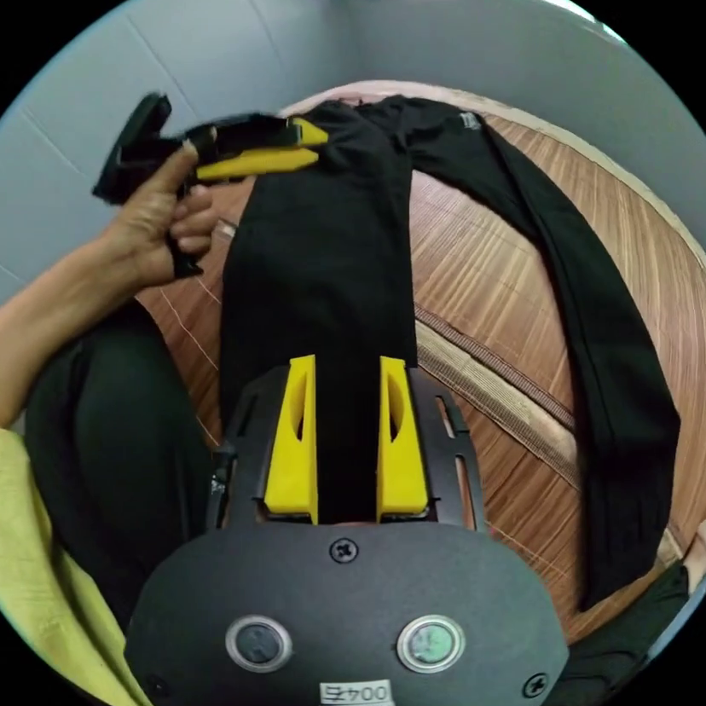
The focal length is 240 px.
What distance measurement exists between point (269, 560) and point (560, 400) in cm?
26.9

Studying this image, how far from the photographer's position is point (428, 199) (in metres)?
0.29

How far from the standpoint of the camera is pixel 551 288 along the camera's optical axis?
221 millimetres

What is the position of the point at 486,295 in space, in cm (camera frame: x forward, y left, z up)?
(23.3, -14.4, 6.4)

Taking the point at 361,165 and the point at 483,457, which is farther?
the point at 361,165

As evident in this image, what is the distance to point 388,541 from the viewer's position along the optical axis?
1.74 inches

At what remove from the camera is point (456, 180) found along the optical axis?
295mm

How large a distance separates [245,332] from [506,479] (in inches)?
12.51

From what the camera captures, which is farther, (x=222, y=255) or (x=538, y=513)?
(x=222, y=255)

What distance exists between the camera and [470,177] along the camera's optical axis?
0.29 meters

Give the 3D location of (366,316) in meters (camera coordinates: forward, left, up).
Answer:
(0.247, -0.014, 0.038)

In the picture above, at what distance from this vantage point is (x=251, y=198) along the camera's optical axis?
0.38 m

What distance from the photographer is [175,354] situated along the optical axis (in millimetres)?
297

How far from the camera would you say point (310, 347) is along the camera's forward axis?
246 millimetres

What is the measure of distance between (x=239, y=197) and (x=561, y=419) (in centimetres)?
61.6

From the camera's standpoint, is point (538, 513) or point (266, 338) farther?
point (266, 338)

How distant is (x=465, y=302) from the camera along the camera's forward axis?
23.5cm

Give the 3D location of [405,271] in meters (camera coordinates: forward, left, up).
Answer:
(0.259, -0.059, 0.092)

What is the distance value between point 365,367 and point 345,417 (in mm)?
51

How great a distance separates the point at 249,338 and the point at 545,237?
15.60 inches

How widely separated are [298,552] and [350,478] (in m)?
0.17
